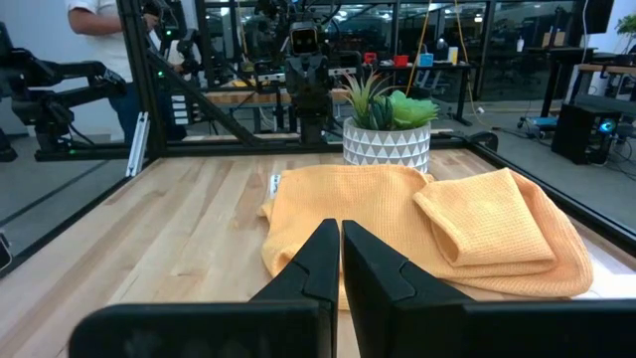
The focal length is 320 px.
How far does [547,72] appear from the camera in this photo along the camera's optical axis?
3911mm

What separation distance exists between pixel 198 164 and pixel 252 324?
716mm

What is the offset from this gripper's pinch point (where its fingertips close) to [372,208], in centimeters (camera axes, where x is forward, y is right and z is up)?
(28.5, 5.8, -1.9)

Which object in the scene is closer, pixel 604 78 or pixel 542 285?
pixel 542 285

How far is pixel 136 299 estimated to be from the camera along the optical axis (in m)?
0.328

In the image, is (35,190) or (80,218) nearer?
(80,218)

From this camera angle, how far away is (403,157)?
446 millimetres

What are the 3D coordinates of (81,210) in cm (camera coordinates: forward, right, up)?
(51.3, -37.3, -5.2)

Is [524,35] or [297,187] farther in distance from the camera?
[524,35]

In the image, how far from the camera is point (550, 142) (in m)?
3.262

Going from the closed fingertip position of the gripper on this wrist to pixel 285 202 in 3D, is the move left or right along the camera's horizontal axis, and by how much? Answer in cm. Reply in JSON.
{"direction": "left", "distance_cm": 5.1}

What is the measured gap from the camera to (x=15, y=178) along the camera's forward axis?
2.923m

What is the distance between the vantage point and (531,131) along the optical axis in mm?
3450

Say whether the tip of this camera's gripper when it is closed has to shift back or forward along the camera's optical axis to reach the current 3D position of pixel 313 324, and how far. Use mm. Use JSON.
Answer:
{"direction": "back", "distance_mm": 74}

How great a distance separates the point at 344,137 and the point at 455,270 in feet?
0.821

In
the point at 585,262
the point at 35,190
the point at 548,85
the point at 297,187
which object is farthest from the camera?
the point at 548,85

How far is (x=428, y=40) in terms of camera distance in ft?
12.420

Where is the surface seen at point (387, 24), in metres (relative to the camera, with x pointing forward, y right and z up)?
(3.771, 0.839, 1.791)

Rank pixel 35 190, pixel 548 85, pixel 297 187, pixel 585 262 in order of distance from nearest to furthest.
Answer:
pixel 585 262
pixel 297 187
pixel 35 190
pixel 548 85

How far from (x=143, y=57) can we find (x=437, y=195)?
63.1 cm

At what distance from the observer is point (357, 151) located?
467mm

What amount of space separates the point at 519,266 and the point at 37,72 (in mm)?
922

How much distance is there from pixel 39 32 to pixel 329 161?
13.155 feet

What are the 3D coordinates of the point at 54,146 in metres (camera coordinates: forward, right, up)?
(0.737, -0.600, 0.071)

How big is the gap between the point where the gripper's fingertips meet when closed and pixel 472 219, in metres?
0.270

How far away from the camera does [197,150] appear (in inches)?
29.64

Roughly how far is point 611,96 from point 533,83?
957mm
